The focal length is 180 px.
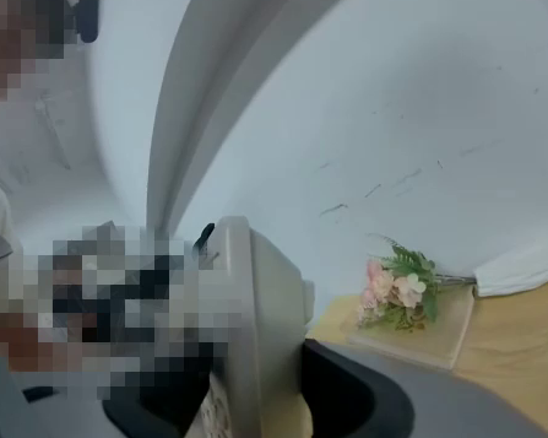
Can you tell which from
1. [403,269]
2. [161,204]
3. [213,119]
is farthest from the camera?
[161,204]

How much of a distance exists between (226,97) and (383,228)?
551 millimetres

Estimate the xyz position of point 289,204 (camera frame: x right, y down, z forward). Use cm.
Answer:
(4.5, -4.2, 53.1)

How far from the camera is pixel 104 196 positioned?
2.20 m

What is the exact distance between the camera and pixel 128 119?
654 mm

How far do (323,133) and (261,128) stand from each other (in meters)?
0.17

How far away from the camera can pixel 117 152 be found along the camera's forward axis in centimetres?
107.4

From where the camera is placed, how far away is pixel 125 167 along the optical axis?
1.03 meters

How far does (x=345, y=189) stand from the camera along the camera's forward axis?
1.352 ft

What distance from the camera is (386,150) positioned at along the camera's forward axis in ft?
1.07

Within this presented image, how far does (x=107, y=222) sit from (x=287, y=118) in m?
2.97

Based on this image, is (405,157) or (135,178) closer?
(405,157)

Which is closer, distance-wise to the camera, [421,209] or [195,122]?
[421,209]

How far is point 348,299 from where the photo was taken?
48.4 cm

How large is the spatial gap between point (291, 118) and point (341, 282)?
0.46 meters

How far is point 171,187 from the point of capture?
102.0cm

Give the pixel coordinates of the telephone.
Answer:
(254, 372)

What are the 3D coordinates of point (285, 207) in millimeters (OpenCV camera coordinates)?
(33, -33, 551)
